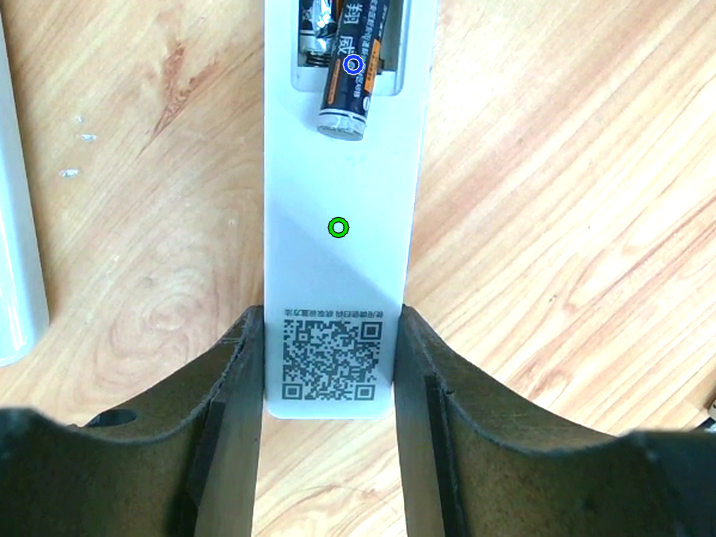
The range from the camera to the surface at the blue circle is 10 cm.
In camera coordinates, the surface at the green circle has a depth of 12 cm.
